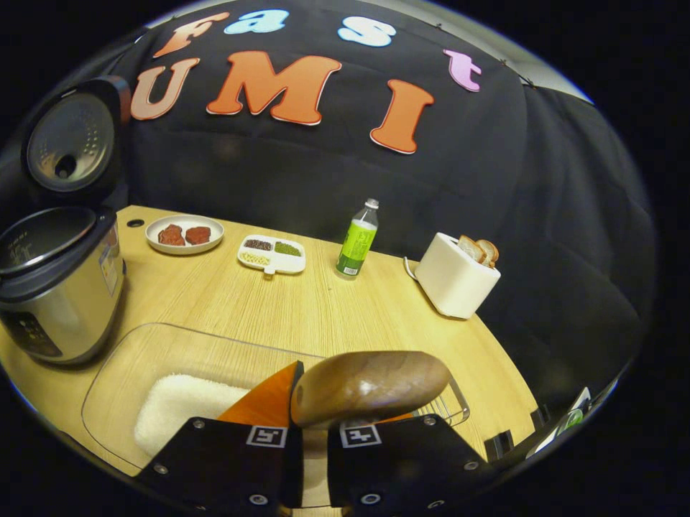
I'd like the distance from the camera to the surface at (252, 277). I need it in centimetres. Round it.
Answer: 43 cm
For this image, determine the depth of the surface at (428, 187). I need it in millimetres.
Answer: 717 mm
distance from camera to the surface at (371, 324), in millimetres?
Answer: 406 mm
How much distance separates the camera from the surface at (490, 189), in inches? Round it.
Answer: 29 in
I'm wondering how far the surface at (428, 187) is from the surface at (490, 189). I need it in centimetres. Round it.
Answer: 30 cm
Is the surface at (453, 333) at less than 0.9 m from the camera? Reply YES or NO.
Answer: YES
